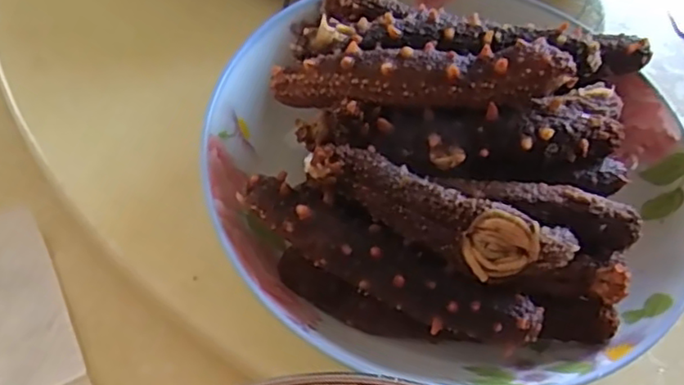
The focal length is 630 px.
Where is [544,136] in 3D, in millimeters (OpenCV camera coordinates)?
(71, -20, 221)

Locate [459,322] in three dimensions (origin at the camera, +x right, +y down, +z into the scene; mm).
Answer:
(38, 42, 205)

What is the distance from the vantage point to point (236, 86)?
259 mm

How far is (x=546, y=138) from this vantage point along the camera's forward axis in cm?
22.1

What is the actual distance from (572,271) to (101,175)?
199 millimetres

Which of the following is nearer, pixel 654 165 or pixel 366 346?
pixel 366 346

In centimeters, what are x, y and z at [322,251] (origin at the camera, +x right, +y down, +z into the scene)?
(-0.6, 2.0, 21.0)

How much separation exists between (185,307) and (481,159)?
0.415 ft

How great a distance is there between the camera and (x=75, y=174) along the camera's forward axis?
10.80 inches

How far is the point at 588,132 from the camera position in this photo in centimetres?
22.9

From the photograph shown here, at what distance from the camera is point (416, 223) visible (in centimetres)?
20.5

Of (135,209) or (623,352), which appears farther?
(135,209)

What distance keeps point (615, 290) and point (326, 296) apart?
10.1 centimetres

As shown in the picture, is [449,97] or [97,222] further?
[97,222]

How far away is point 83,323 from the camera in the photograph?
10.81 inches

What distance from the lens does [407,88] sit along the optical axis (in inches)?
8.76

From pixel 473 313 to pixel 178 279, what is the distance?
116 mm

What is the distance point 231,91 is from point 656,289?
0.591ft

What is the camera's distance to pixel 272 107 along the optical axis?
0.281 metres

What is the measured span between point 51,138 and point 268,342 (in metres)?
0.137

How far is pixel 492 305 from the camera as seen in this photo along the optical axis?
0.669ft
